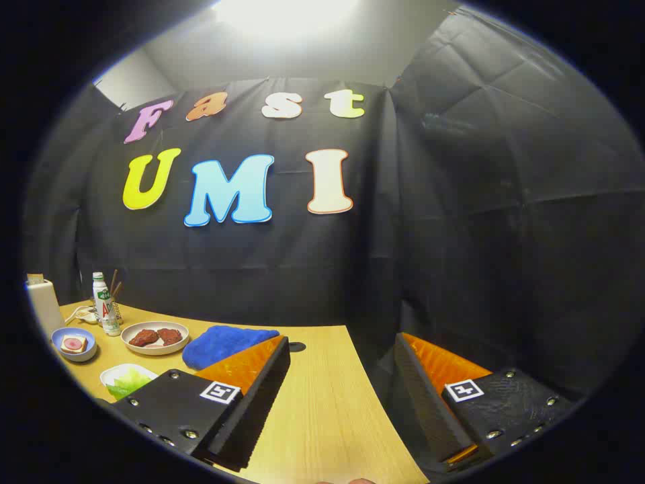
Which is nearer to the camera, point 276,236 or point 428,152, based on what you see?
point 428,152

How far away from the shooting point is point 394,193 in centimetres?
61.1

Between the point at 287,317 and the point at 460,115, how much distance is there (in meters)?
0.88

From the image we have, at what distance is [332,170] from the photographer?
655 mm

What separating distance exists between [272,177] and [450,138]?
22.19 inches

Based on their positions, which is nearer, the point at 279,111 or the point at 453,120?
the point at 453,120

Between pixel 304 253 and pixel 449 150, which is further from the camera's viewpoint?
pixel 304 253

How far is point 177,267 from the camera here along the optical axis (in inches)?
26.29

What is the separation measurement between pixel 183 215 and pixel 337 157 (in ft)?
1.98

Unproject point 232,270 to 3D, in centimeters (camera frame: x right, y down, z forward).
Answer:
(-30.5, 10.7, 67.7)

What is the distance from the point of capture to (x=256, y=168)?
0.69 metres

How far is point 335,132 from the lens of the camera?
60.9 centimetres

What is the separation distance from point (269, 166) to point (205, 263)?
1.439 ft

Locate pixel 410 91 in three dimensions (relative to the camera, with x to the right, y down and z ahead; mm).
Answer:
(229, -488, 420)

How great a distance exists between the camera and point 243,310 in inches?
26.54

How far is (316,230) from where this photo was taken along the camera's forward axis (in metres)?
0.69

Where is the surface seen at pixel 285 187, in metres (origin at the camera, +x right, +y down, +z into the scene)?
(-0.123, -0.206, 0.687)

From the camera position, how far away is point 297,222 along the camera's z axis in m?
0.69

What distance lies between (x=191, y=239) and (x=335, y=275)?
1.759 feet

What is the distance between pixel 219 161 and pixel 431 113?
0.72 m

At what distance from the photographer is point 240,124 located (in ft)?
2.21
